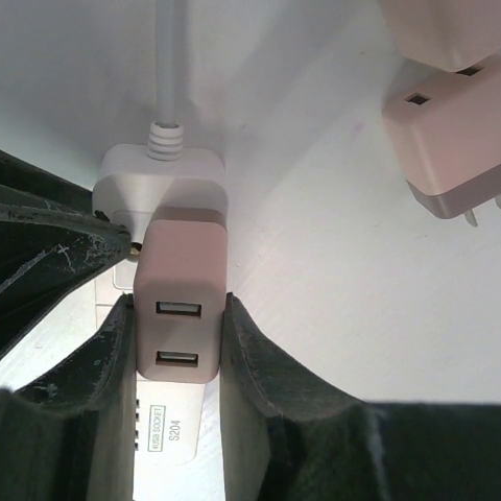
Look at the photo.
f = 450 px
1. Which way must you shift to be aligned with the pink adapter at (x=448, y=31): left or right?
right
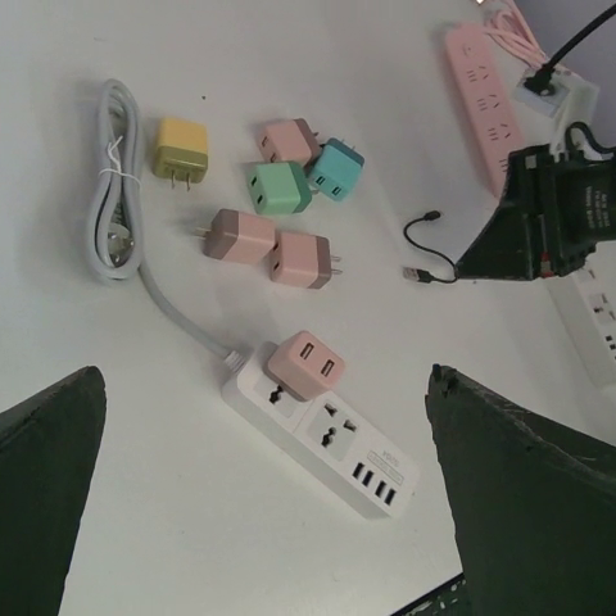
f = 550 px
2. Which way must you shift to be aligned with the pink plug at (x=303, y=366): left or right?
right
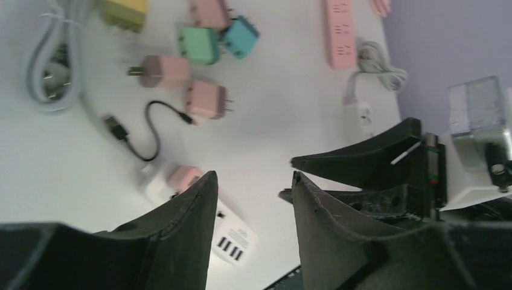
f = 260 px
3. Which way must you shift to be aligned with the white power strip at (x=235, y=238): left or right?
left
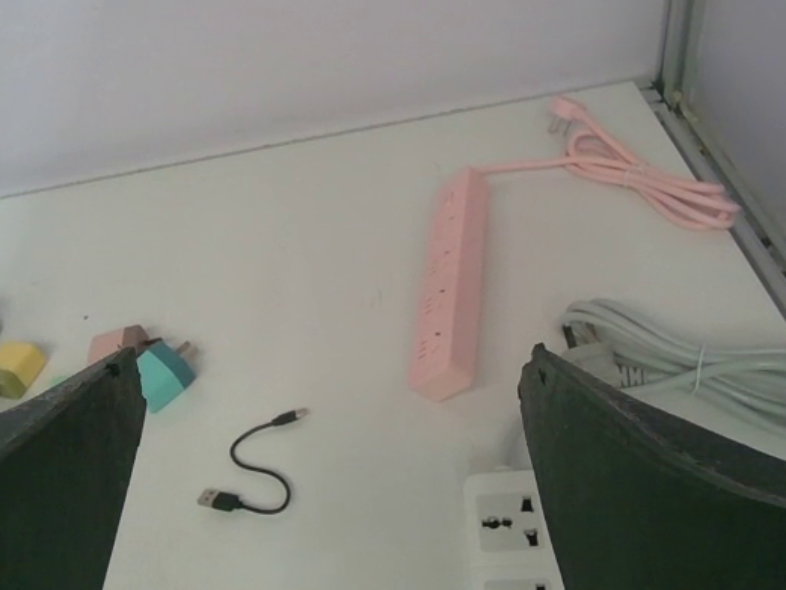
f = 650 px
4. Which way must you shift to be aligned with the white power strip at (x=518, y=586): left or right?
right
